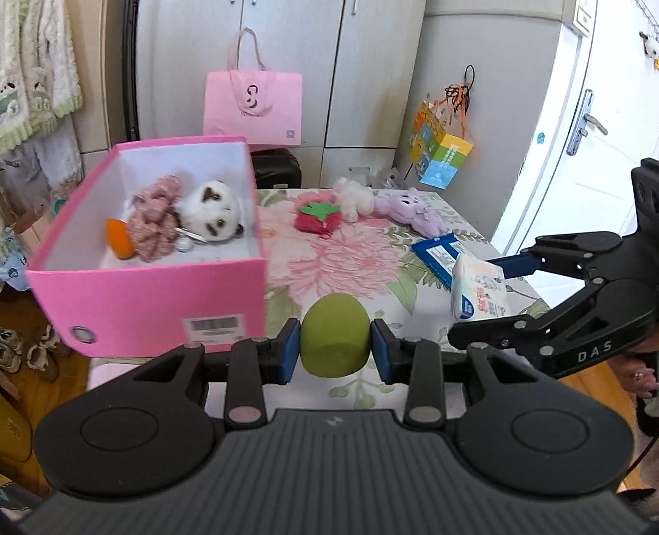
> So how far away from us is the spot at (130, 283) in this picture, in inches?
7.1 in
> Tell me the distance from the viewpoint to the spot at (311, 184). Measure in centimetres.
126.0 cm
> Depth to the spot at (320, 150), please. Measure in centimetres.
117.7 cm
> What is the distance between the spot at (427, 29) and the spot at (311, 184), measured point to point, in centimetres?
84.9 cm
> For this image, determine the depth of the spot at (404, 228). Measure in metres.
0.480 m
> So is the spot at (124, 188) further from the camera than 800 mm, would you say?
no
